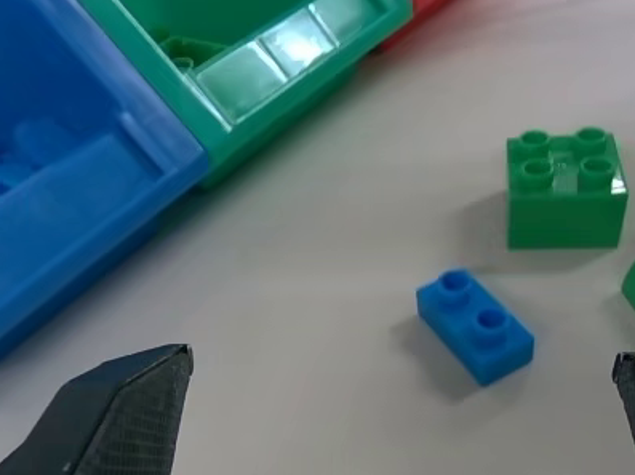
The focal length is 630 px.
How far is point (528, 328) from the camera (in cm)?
16.4
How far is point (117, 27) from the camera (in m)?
0.184
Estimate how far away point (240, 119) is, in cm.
20.4
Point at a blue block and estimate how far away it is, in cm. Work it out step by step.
Location: (474, 328)
Edge pixels: (436, 280), (515, 370)
Span in the image = sqrt((515 - 436)**2 + (370 - 280)**2) = 120 px
Physical span ~ 3.0 cm
Distance from the camera = focal length * physical span / span in the image = 630 * 3.0 / 120 = 15.8 cm
